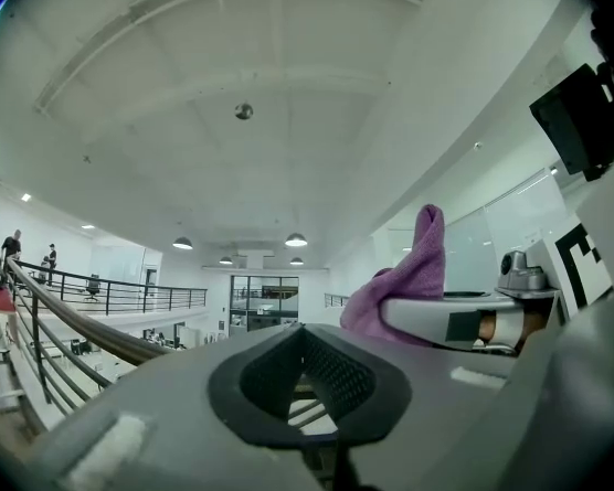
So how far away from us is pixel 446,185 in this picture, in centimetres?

270.2

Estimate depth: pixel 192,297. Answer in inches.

232.1

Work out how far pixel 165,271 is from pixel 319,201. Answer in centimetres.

554.9

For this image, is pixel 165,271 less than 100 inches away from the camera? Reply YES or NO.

NO

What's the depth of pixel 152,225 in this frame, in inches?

148.8

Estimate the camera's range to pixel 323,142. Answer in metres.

2.664

